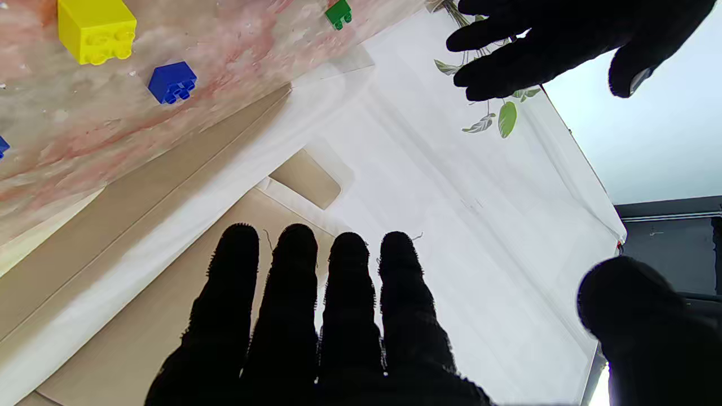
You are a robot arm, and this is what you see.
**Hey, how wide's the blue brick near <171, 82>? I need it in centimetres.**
Best guess: 4.6 cm.

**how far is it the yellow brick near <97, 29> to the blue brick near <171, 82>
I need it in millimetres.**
I'd say 120 mm.

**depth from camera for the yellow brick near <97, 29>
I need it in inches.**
Estimated at 6.7 in.

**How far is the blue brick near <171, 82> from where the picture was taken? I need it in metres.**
I'd estimate 0.288 m.

